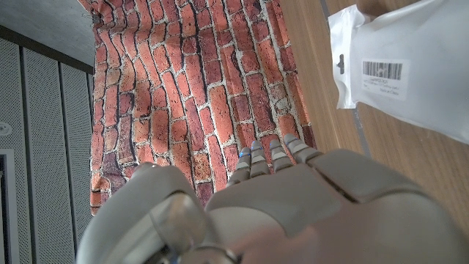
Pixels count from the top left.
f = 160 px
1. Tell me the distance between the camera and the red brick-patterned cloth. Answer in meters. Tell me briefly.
Somewhere near 0.618 m.
